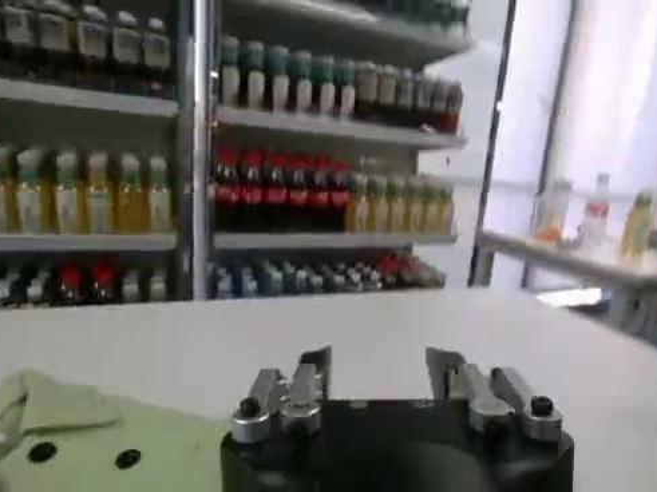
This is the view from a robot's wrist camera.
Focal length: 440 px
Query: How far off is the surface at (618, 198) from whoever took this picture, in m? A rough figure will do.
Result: 2.8 m.
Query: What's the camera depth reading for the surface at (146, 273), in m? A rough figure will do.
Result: 1.4 m.
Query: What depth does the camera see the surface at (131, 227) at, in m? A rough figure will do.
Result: 1.2 m.
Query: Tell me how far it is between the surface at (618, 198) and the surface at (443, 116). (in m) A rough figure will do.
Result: 1.9 m.
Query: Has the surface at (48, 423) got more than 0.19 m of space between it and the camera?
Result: Yes.
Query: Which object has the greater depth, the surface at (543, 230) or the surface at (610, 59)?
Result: The surface at (610, 59).
